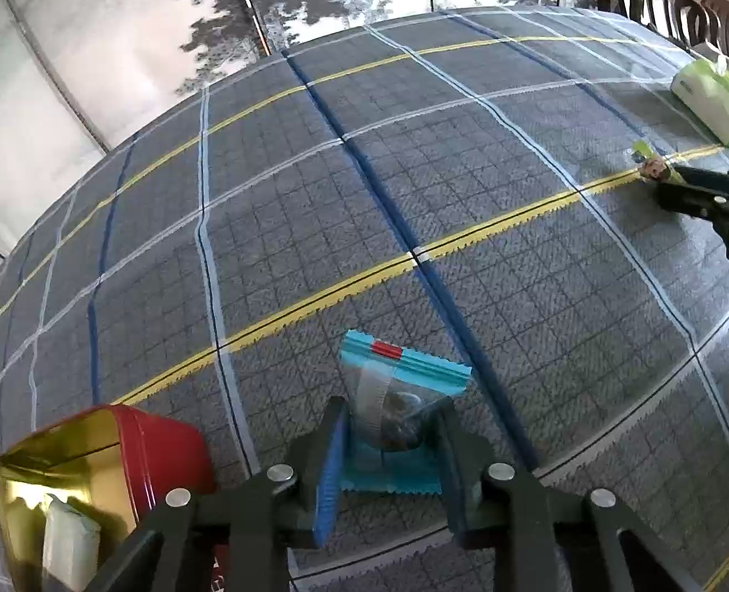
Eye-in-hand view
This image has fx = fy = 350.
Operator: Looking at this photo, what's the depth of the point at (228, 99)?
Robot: 0.29 m
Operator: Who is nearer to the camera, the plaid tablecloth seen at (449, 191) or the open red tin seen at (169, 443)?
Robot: the open red tin
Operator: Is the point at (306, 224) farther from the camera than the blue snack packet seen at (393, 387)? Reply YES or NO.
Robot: YES
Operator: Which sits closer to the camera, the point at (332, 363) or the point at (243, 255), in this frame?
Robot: the point at (332, 363)
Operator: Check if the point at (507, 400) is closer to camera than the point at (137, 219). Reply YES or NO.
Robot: YES
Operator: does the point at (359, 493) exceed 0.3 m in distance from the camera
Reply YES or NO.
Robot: NO
